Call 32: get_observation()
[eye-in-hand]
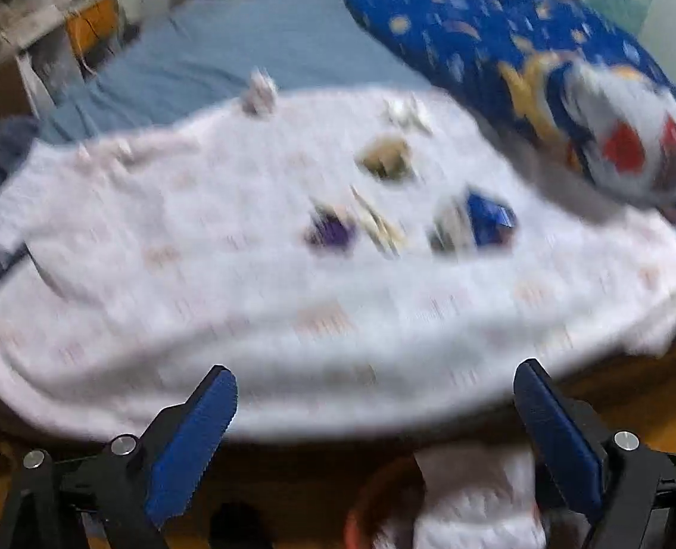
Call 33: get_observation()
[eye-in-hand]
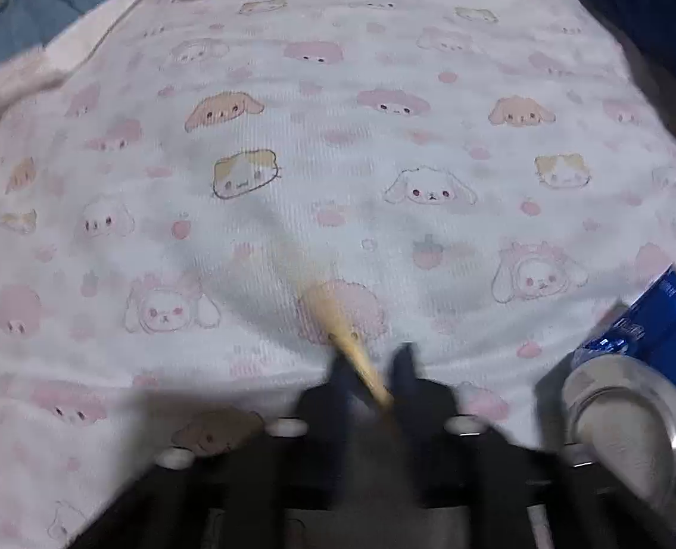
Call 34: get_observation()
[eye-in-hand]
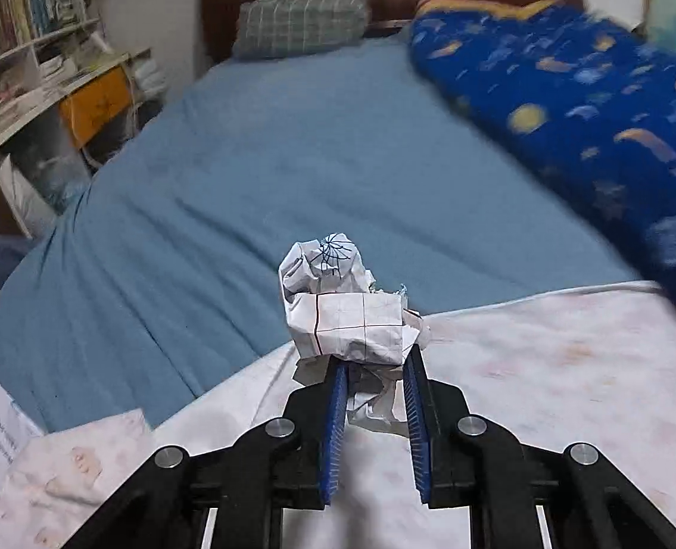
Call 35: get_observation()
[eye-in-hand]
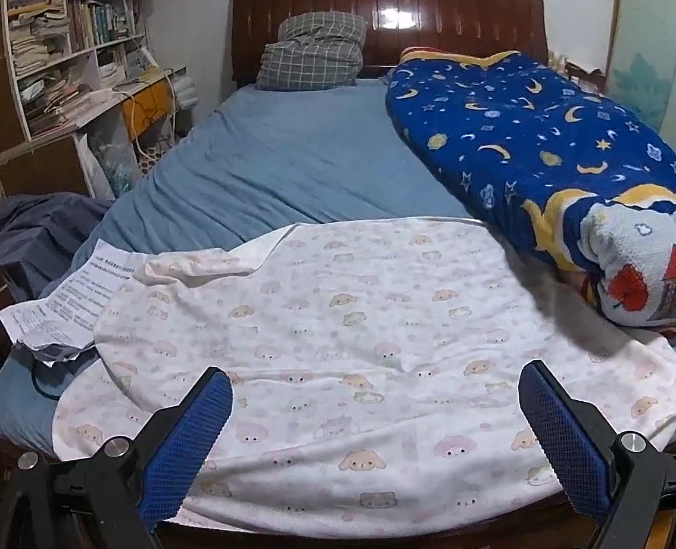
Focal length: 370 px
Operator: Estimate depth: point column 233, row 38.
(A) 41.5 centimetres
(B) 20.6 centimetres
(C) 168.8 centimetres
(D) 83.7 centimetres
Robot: C
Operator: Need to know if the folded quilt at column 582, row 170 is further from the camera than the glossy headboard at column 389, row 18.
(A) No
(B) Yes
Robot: A
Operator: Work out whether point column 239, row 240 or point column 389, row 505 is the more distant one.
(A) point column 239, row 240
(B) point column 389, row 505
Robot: A
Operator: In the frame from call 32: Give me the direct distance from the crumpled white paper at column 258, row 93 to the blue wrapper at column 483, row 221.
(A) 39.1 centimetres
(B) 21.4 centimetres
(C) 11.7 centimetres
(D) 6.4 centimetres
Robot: A
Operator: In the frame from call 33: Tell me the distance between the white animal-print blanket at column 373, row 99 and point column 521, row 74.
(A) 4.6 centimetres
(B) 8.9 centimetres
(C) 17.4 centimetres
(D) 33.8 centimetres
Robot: B
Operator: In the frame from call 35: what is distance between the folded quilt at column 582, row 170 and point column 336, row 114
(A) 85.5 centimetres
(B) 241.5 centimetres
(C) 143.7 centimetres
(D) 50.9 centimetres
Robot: A
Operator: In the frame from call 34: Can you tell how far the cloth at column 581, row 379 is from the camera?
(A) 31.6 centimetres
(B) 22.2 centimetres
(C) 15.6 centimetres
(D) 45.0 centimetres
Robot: B
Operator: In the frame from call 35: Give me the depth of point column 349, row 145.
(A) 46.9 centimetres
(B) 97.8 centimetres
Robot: B
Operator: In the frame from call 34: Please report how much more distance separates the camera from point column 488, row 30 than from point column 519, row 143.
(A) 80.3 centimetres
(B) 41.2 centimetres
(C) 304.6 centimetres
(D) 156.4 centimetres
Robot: B
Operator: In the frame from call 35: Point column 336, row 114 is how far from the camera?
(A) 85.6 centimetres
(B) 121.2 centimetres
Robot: B
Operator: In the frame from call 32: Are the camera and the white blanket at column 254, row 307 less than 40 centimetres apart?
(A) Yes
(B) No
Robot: A
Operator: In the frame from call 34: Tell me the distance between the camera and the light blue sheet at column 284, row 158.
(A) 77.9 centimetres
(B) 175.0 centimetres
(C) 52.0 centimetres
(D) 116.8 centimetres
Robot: C
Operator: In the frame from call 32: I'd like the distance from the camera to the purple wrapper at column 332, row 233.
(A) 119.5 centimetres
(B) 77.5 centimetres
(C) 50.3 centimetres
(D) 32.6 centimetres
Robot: D
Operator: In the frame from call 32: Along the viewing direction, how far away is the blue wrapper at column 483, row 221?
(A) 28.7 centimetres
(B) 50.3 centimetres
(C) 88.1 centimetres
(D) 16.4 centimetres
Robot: A
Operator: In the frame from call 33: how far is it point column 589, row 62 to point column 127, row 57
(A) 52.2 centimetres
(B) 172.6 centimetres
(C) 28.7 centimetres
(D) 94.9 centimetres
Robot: C
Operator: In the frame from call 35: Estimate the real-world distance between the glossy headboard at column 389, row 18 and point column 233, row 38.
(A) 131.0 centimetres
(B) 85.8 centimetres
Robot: B
